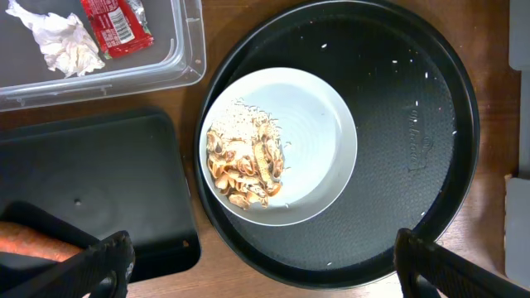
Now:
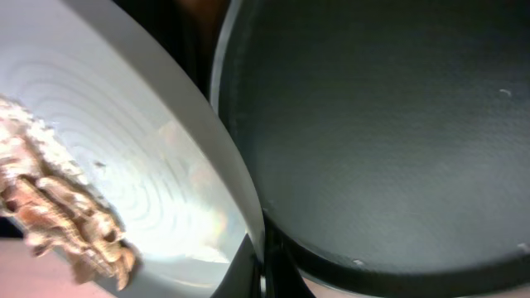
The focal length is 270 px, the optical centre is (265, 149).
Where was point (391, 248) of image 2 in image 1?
[330, 247]
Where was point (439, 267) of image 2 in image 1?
[367, 254]
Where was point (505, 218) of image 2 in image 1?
[389, 206]
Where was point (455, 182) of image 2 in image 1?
[350, 188]
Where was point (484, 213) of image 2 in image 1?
[376, 205]
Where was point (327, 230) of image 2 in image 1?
[283, 244]
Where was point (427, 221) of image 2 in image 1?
[345, 220]
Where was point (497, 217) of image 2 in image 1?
[384, 206]
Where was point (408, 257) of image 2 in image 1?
[344, 251]
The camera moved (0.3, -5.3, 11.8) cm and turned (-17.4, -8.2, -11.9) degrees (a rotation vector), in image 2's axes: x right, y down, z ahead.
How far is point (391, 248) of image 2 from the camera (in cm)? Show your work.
Match in image 1: (330, 247)
Lens distortion: small
Without the rotation = (330, 247) rotated by (17.4, 8.2, 11.9) degrees = (354, 178)
Shift in y = 178 - 248 = -70 px
Pixels from centre = 178 - 149 = 29 px
Depth = (focal length * move down - pixels from centre * move ahead) / shift = (270 * (-5.3) - 29 * 11.8) / (-70) = (-1431 - 342.2) / (-70) = -1773.2 / (-70) = 25.3 cm
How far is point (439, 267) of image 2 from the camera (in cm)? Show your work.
Match in image 1: (367, 254)
Lens distortion: small
Without the rotation = (367, 254) rotated by (17.4, 8.2, 11.9) degrees = (388, 193)
Shift in y = 193 - 267 = -74 px
Pixels from centre = 193 - 149 = 44 px
Depth = (focal length * move down - pixels from centre * move ahead) / shift = (270 * (-5.3) - 44 * 11.8) / (-74) = (-1431 - 519.2) / (-74) = -1950.2 / (-74) = 26.4 cm
